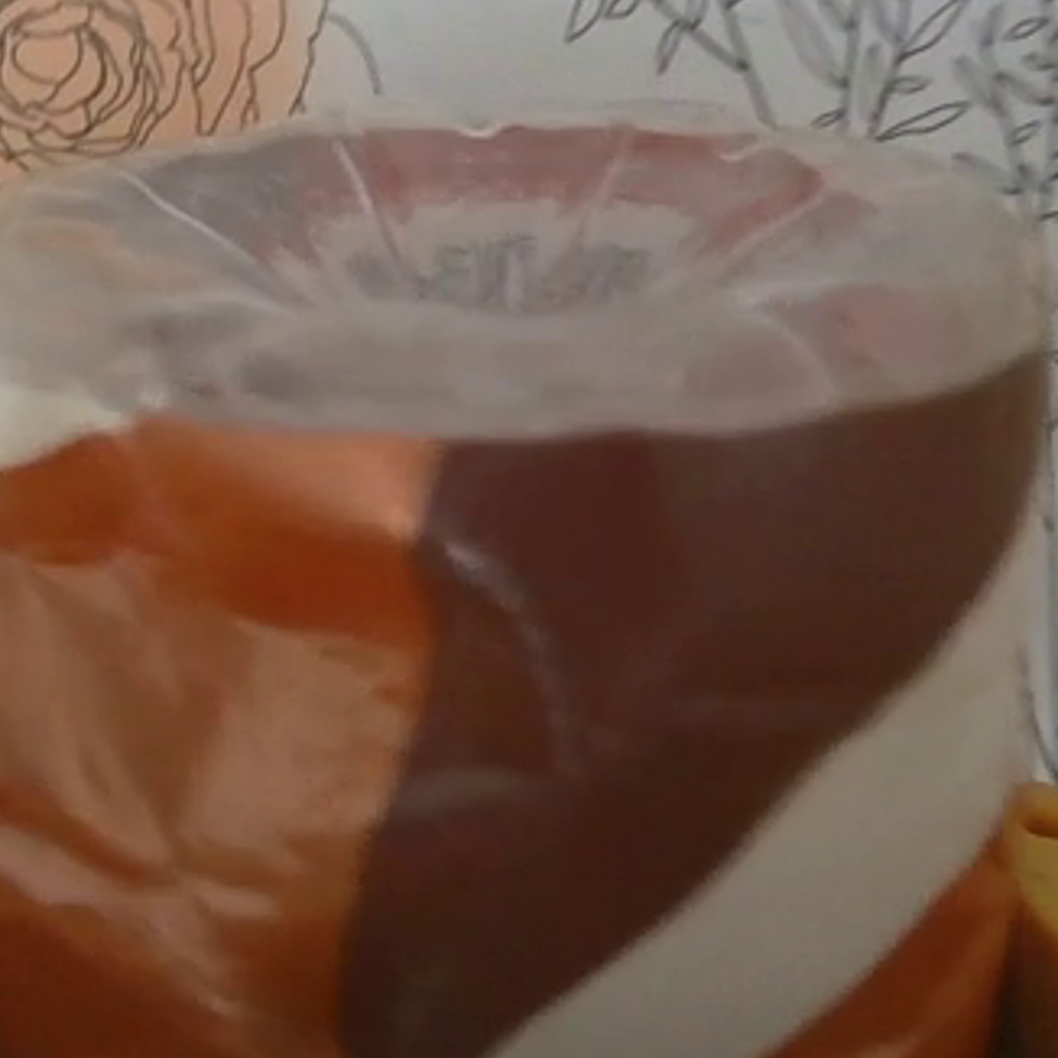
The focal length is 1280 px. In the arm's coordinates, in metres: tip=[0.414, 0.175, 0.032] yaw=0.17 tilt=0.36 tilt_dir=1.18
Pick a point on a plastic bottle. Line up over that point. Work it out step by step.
Plastic bottle: at (459, 627)
Going straight down, the gripper lands at: (426, 723)
Offset right in the picture ~ -0.008 m, after correcting for the viewing angle (in raw pixels, the point is right of the landing spot)
Offset up in the picture ~ 0.031 m
Picture right, in the arm's axes = (cos(yaw), sin(yaw)) = (cos(0.17), sin(0.17)) = (0.986, 0.169)
Picture up, in the arm's axes = (-sin(yaw), cos(yaw)) = (-0.169, 0.986)
Move = offset right * picture right + offset up * picture up = -0.008 * (0.986, 0.169) + 0.031 * (-0.169, 0.986) = (-0.013, 0.029) m
Goal = tip + move = (0.414, 0.175) + (-0.013, 0.029) = (0.401, 0.204) m
Distance to move = sqrt((-0.013)**2 + 0.029**2) = 0.032 m
Lined up before moving (within 0.02 m)? 0.032 >= 0.02, so no
